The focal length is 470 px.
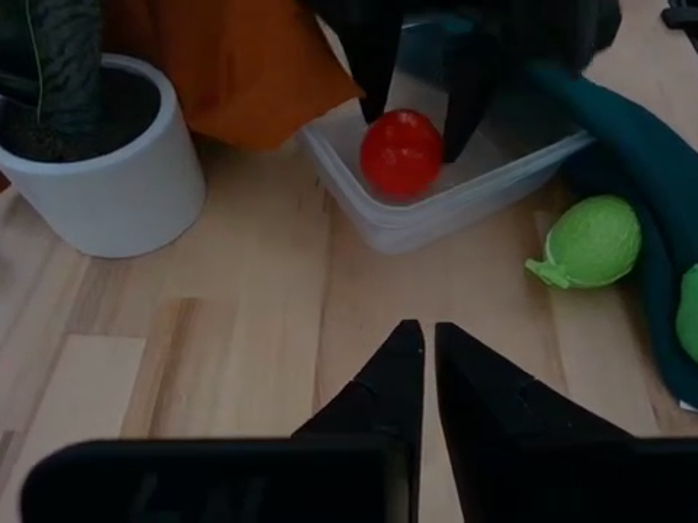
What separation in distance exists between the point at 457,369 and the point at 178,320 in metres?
0.223

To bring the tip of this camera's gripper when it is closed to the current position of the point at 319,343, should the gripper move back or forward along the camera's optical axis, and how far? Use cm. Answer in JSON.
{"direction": "forward", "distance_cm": 15.7}

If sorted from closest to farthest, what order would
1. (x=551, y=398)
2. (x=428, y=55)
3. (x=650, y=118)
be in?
(x=551, y=398) < (x=650, y=118) < (x=428, y=55)

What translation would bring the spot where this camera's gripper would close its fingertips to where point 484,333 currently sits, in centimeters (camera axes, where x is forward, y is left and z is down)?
(16.1, -6.1, 2.2)

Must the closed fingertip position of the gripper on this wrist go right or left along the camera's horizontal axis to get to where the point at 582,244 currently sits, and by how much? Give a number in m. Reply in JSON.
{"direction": "right", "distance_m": 0.111}

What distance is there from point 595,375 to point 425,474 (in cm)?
11.3

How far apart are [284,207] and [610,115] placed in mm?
205

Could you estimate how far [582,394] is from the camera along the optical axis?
24.9cm

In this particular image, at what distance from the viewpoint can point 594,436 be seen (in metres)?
0.055

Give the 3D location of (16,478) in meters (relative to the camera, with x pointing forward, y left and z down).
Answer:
(0.229, 0.154, 0.101)

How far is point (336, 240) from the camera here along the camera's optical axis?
0.303 metres

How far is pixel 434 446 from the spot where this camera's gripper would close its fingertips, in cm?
15.0

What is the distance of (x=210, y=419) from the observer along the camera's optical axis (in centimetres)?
24.3

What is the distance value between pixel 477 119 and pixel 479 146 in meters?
0.095

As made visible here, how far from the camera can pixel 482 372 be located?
0.076 meters

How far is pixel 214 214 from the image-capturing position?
313 millimetres

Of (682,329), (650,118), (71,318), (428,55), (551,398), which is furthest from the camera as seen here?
(428,55)

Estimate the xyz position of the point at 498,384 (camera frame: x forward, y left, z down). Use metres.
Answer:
(0.071, -0.023, 0.019)

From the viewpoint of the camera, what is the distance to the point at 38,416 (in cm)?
24.5

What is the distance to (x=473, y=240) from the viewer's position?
30.4 cm

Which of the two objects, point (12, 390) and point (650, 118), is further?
point (650, 118)

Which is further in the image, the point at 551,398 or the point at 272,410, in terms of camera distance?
the point at 272,410

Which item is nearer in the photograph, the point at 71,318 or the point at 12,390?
the point at 12,390

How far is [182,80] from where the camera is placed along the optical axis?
0.892ft

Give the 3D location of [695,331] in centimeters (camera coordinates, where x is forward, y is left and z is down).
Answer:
(22.9, -18.0, 3.7)

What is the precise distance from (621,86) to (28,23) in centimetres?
42.0

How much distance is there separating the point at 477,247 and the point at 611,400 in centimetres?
11.8
